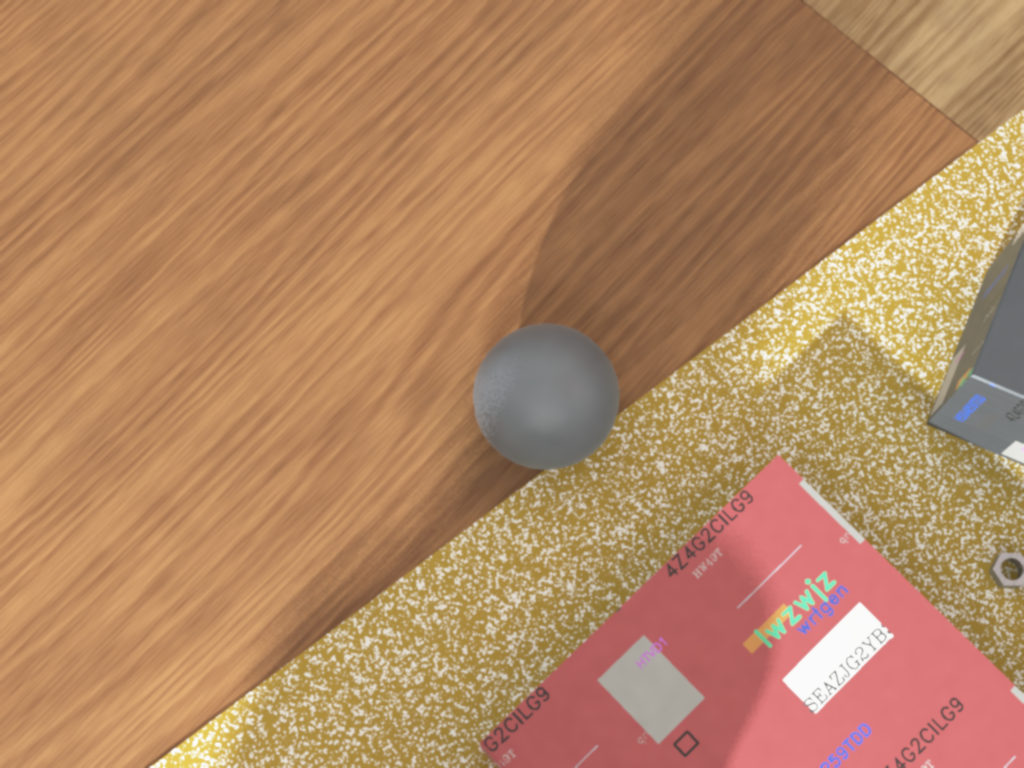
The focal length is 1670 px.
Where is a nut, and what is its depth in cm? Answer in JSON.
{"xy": [998, 575], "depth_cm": 64.9}
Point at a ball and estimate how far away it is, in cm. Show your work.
Location: (546, 396)
Edge pixels: (494, 448), (597, 345)
Apparent size = sqrt((597 - 494)**2 + (448 - 345)**2) = 146 px
Actual size ~ 5.5 cm
Depth = focal length * actual size / apparent size = 1670 * 5.5 / 146 = 62.9 cm
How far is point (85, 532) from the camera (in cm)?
66.3
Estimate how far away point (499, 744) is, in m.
0.608
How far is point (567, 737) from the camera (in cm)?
60.9
